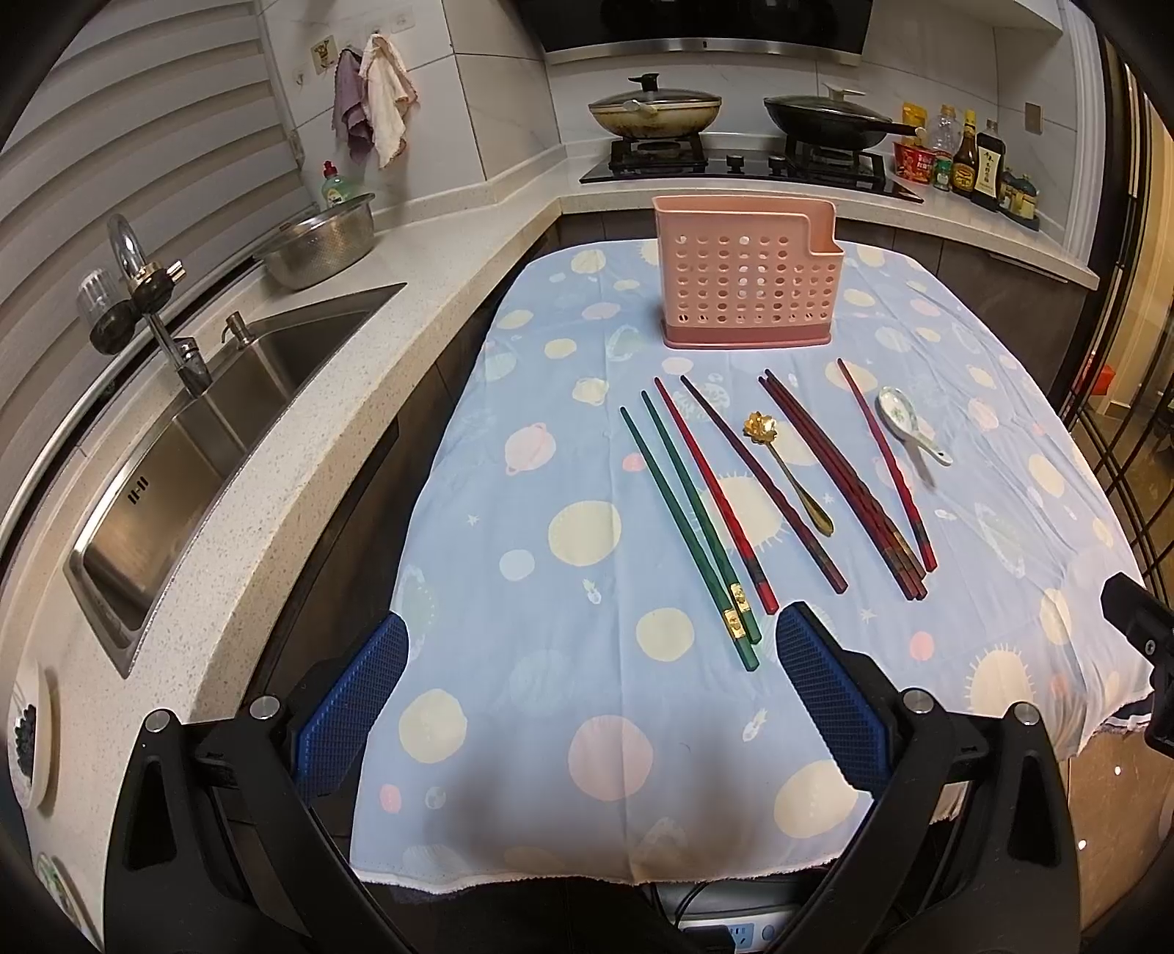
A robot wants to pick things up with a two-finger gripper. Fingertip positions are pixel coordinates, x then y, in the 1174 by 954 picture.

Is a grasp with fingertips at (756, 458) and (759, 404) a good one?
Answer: Yes

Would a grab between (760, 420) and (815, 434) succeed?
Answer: No

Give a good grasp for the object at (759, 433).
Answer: [[731, 424], [787, 436]]

